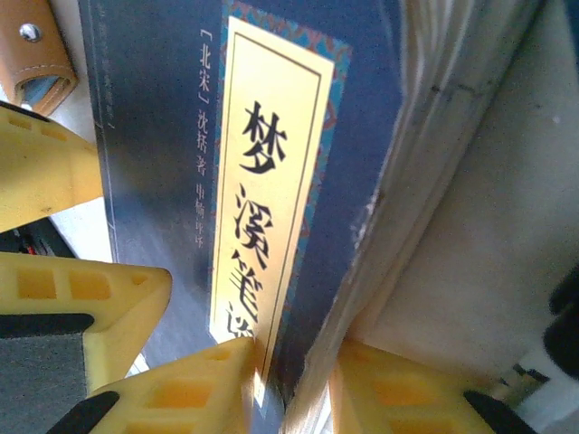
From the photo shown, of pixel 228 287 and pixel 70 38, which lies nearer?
pixel 228 287

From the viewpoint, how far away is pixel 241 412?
2.75 inches

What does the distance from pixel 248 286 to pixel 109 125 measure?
8.1 centimetres

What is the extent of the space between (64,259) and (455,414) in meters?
0.097

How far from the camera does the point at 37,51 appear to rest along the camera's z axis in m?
0.138

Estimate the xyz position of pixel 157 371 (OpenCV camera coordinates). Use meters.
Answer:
(-0.027, 0.030, 0.071)

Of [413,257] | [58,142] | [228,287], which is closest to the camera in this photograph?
[413,257]

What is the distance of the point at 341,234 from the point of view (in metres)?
0.063

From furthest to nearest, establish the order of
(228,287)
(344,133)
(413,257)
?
(228,287) → (413,257) → (344,133)

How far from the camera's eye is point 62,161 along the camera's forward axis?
0.145m

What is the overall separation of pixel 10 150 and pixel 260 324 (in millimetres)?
118

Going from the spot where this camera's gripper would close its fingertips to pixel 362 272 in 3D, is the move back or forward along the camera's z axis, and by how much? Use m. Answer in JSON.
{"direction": "back", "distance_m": 0.027}

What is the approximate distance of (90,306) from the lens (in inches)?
3.37

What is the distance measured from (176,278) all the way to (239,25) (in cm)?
8.8

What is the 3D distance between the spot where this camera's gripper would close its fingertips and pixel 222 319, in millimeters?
25

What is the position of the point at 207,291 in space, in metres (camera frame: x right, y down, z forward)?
(-0.025, 0.022, 0.109)

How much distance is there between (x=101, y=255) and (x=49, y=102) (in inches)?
3.62

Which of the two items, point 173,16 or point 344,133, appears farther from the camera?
point 173,16

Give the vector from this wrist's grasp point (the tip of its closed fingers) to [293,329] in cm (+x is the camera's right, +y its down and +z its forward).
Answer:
(0.0, -1.1, -1.2)

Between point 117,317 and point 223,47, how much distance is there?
0.067 m

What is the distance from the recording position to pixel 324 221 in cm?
6.5

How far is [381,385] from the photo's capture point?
71 millimetres

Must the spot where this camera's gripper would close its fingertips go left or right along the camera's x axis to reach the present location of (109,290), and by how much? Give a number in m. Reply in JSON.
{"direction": "left", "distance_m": 0.049}

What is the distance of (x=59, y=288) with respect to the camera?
86mm

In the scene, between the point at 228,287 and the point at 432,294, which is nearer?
the point at 432,294

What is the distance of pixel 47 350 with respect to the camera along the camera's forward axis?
0.074 m

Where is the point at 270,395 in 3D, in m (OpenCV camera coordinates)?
(-0.005, 0.048, 0.098)
